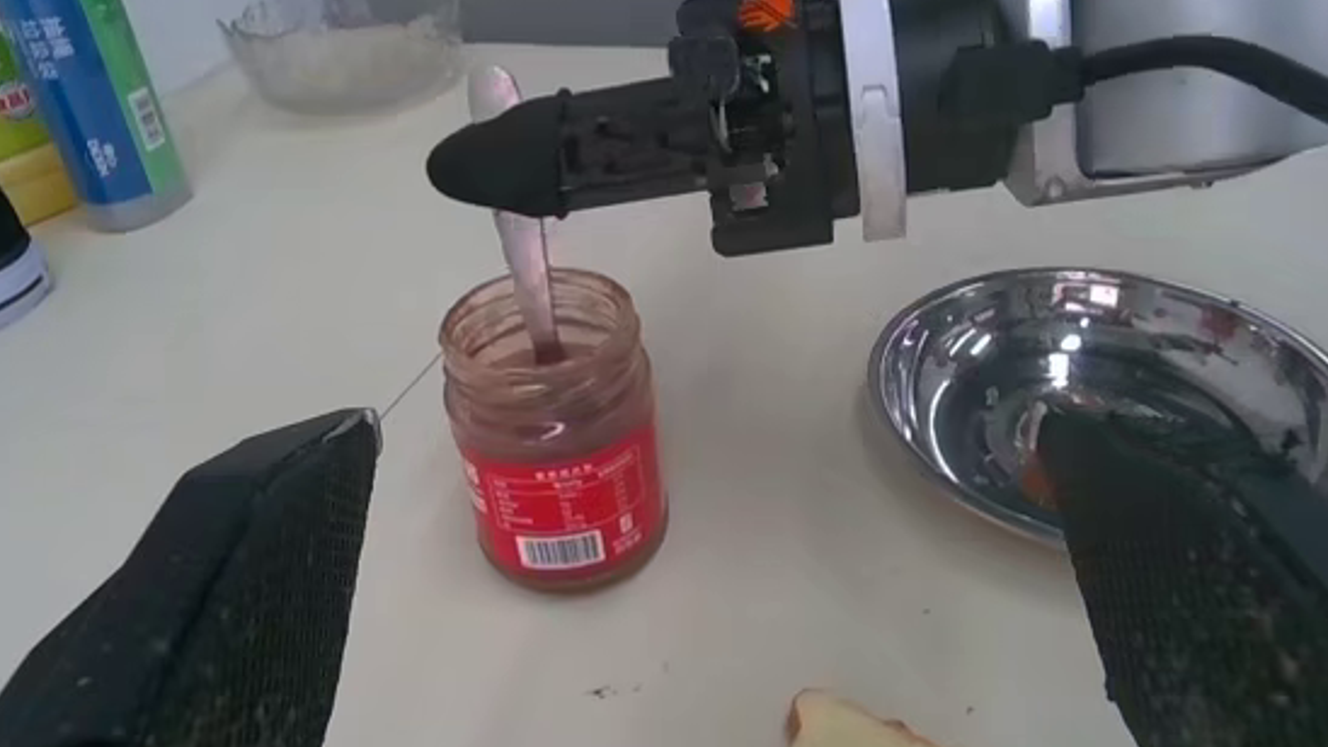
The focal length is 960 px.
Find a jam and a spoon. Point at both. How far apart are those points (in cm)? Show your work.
Jam: pixel (556, 425), depth: about 23.7 cm
Spoon: pixel (527, 263), depth: about 23.5 cm
Offset in the image plane: about 4.0 cm
Depth offset = 23.7 - 23.5 = 0.2 cm
Straight-line distance = sqrt(offset in the image plane^2 + depth offset^2) = sqrt(4.0^2 + 0.2^2) = 4.0 cm
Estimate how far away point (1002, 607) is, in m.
0.25
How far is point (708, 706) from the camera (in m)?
0.23
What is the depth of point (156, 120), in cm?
49.5
